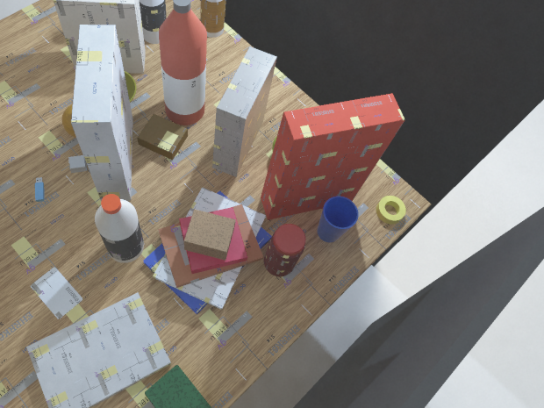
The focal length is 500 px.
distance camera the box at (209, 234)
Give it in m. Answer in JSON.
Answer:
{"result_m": 0.892}
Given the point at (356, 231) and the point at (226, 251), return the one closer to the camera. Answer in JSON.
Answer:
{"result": "point at (226, 251)"}
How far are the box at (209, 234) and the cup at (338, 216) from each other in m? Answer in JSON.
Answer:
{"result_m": 0.276}
